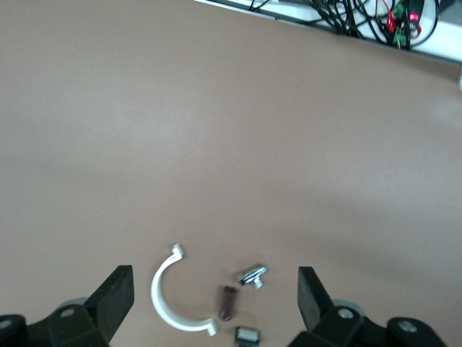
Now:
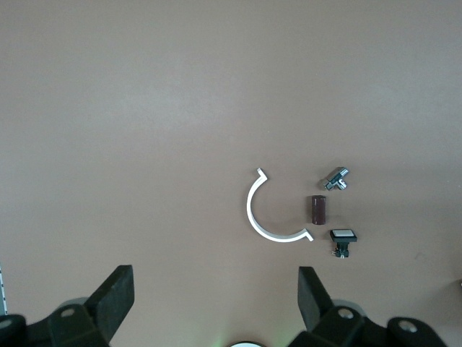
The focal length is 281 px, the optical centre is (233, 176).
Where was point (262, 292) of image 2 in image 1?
out of view
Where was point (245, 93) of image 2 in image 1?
[181, 164]
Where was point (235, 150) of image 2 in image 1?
[157, 219]
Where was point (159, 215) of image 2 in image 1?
[60, 265]
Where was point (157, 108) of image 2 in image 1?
[86, 154]
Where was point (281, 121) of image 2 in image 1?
[211, 202]
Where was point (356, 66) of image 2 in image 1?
[298, 168]
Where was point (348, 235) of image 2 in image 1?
[252, 338]
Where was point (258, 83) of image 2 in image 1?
[197, 158]
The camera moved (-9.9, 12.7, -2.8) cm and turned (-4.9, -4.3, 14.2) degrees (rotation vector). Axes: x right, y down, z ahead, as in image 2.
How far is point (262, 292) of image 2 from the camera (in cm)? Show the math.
Same point in image 1: out of view, so can't triangulate
Estimated depth ≈ 67.9 cm
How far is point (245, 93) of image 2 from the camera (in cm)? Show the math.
Same point in image 1: (181, 164)
Lens distortion: small
With the camera's turn undone = (181, 164) rotated by (4.9, 4.3, -14.2) degrees = (198, 151)
Disparity in y = 151 - 93 = 58 px
Pixels from centre = 151 - 176 = -25 px
Depth = (focal length · move down - pixels from centre · move ahead) / disparity = (281 · 12.7 - (-25) · (-2.8)) / 58 = (3568.7 - 70) / 58 = 3498.7 / 58 = 60.3 cm
